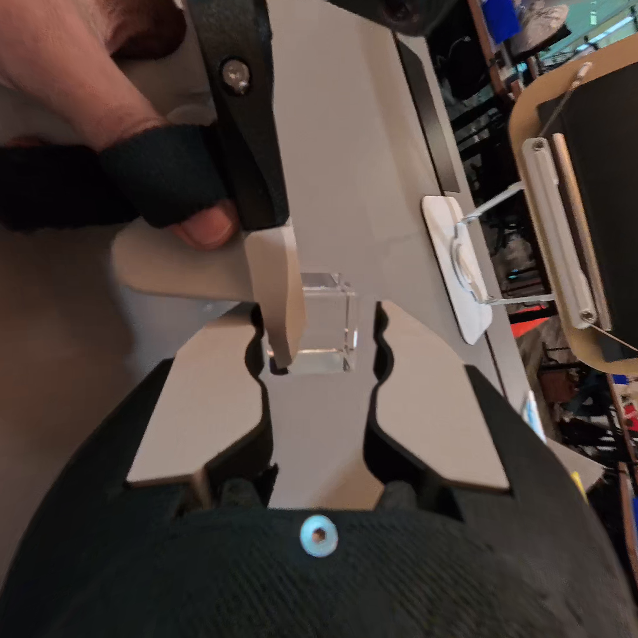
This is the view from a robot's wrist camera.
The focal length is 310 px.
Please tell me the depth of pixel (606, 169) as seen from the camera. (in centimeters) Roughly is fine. 32 cm
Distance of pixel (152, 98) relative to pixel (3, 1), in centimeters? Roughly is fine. 4 cm
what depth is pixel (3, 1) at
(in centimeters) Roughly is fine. 7 cm
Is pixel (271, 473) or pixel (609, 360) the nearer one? pixel (271, 473)
